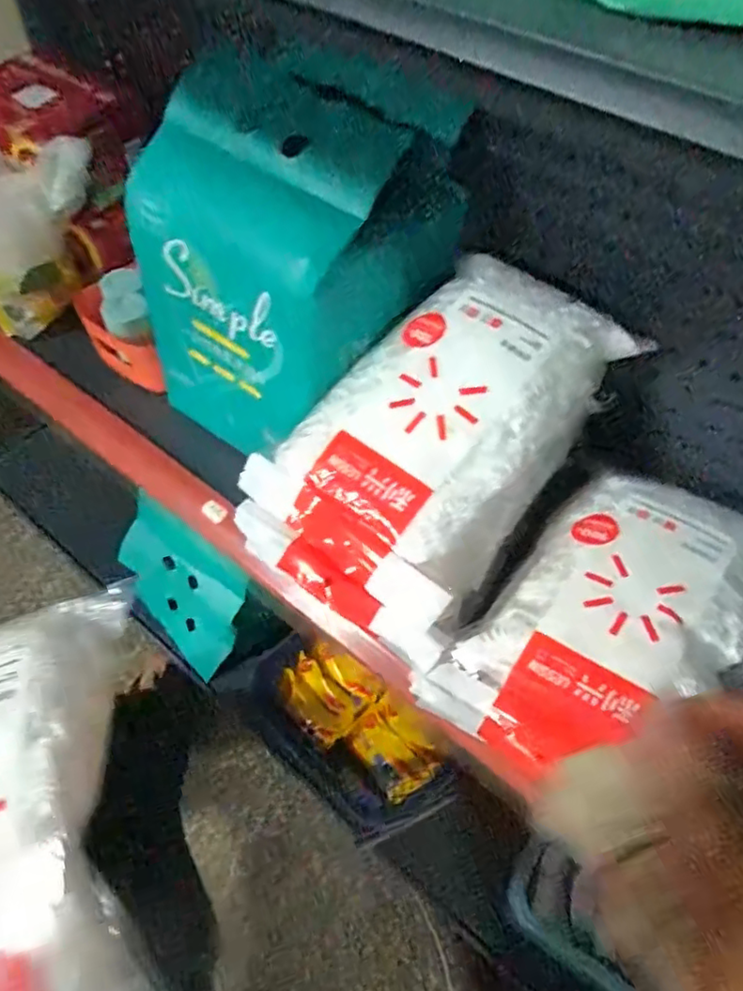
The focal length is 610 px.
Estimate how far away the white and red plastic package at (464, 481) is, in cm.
47.8
